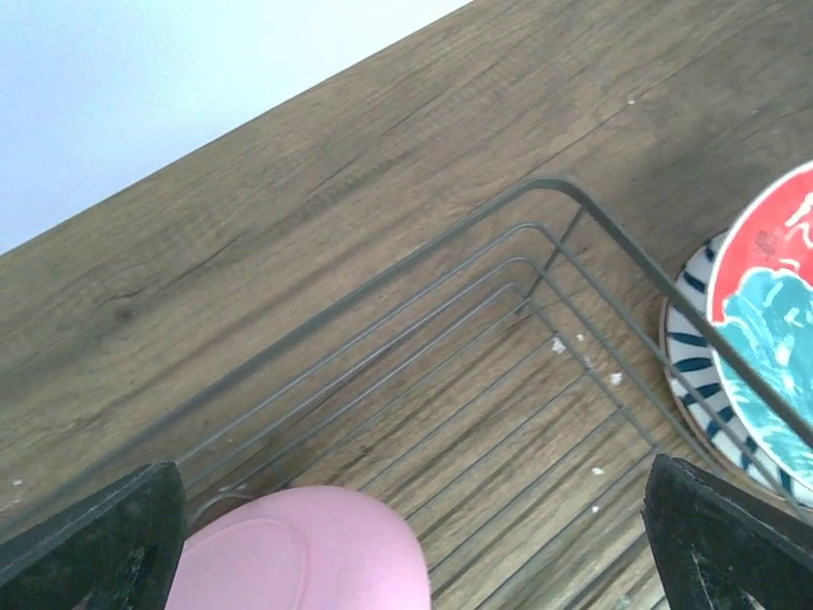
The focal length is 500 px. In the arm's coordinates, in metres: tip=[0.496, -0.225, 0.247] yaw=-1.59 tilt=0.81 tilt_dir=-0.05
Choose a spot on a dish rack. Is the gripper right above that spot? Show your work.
Dish rack: at (480, 388)
Spot straight below the gripper: (404, 500)
Gap right in the picture ≈ 0.052 m
Gap up in the picture ≈ 0.070 m
Picture right, in the arm's axes = (cos(yaw), sin(yaw)) = (cos(-1.59), sin(-1.59)) = (-0.019, -1.000)
Picture up, in the arm's axes = (-sin(yaw), cos(yaw)) = (1.000, -0.019)
Move = gap right × picture right + gap up × picture up = 0.052 × (-0.019, -1.000) + 0.070 × (1.000, -0.019) = (0.069, -0.053) m
Goal = tip + move = (0.496, -0.225) + (0.069, -0.053) = (0.565, -0.278) m
Distance to move = √(0.069² + (-0.053)²) = 0.087 m
Lined up (within 0.02 m)? 0.087 ≥ 0.02, so no
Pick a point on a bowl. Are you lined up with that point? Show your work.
Bowl: at (760, 292)
Spot straight below the gripper: (404, 500)
Gap right in the picture ≈ 0.217 m
Gap up in the picture ≈ 0.115 m
Picture right, in the arm's axes = (cos(yaw), sin(yaw)) = (cos(-1.59), sin(-1.59)) = (-0.019, -1.000)
Picture up, in the arm's axes = (-sin(yaw), cos(yaw)) = (1.000, -0.019)
Move = gap right × picture right + gap up × picture up = 0.217 × (-0.019, -1.000) + 0.115 × (1.000, -0.019) = (0.111, -0.219) m
Goal = tip + move = (0.496, -0.225) + (0.111, -0.219) = (0.607, -0.444) m
Distance to move = √(0.111² + (-0.219)²) = 0.246 m
Lined up (within 0.02 m)? 0.246 ≥ 0.02, so no
